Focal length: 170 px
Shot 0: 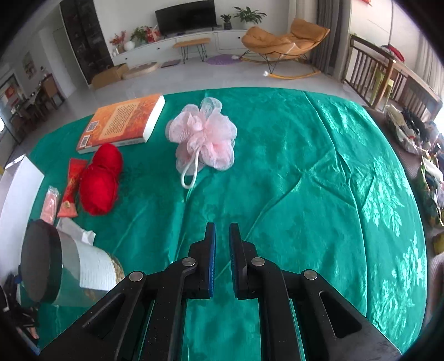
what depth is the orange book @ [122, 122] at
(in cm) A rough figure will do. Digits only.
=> 29
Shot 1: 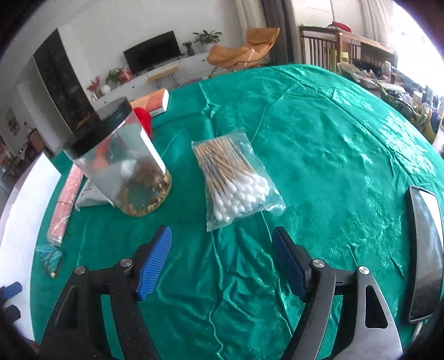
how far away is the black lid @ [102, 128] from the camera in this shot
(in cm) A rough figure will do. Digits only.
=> 11
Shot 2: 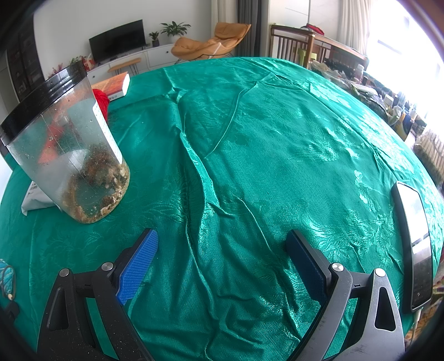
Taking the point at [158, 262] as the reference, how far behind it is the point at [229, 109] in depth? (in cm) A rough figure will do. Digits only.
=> 11
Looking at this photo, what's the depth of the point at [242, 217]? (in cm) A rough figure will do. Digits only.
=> 12
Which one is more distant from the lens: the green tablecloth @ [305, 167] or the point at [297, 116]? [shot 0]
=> point at [297, 116]
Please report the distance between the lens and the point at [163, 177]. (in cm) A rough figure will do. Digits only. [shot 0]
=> 23
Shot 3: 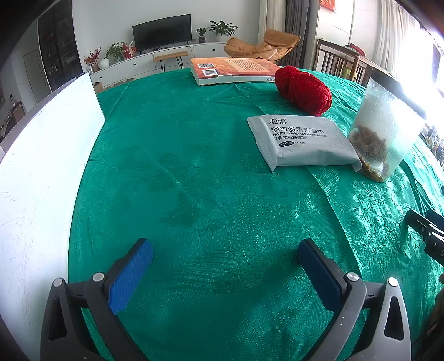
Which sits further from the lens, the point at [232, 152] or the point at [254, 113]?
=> point at [254, 113]
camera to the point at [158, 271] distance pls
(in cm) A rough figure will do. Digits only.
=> 10
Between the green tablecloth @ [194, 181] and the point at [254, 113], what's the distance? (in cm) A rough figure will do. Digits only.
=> 13
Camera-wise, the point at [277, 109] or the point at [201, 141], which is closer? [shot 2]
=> point at [201, 141]
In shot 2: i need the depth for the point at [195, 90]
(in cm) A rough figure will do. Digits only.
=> 25
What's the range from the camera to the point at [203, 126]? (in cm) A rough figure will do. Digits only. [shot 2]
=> 18
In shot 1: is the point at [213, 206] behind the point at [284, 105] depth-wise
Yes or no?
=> No
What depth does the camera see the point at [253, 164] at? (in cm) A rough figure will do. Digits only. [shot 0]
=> 23
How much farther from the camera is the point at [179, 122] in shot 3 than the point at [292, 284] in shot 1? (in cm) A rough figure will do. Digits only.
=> 12
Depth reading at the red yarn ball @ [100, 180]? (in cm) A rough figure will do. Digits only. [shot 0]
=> 19
